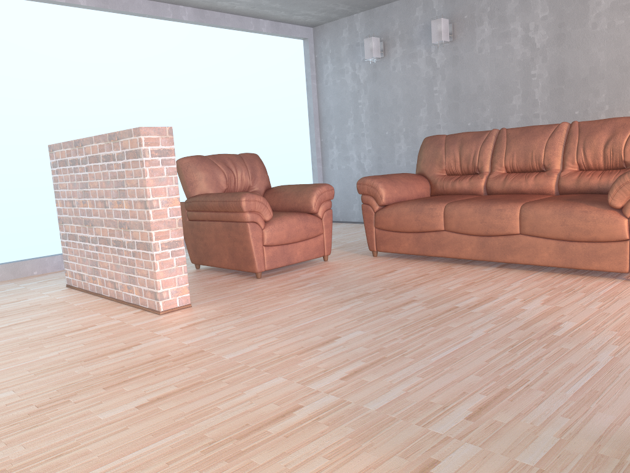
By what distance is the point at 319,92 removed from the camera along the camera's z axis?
6.96 m

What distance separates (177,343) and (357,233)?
11.6 feet

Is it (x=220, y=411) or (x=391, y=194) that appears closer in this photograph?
(x=220, y=411)

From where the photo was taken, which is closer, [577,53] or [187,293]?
[187,293]

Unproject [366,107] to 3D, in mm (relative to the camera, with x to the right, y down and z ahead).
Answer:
(615, -1526, 6458)

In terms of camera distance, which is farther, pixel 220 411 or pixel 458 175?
pixel 458 175

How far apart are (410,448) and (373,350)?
79 centimetres

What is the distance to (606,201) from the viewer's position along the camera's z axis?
10.8 feet

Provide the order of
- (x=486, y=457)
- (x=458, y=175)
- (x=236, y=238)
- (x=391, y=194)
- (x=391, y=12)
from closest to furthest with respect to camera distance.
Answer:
(x=486, y=457), (x=236, y=238), (x=391, y=194), (x=458, y=175), (x=391, y=12)

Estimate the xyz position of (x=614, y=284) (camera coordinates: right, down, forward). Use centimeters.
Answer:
(169, 27, 308)

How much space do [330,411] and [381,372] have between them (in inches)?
14.0

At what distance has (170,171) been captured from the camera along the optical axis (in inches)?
123

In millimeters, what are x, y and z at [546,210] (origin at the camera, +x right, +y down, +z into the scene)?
(1430, -158, 3378)

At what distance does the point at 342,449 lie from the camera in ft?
5.02

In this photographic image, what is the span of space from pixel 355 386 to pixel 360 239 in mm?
3579

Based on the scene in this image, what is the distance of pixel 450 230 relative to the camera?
12.8 ft

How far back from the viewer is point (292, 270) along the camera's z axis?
415 centimetres

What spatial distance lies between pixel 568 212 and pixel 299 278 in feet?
5.86

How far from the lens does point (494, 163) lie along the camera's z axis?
431 centimetres

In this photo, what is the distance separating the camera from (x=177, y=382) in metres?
2.11

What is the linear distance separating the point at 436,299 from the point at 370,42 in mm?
3933

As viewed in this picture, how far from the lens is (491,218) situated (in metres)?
3.63

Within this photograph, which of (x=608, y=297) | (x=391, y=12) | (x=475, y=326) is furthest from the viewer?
(x=391, y=12)
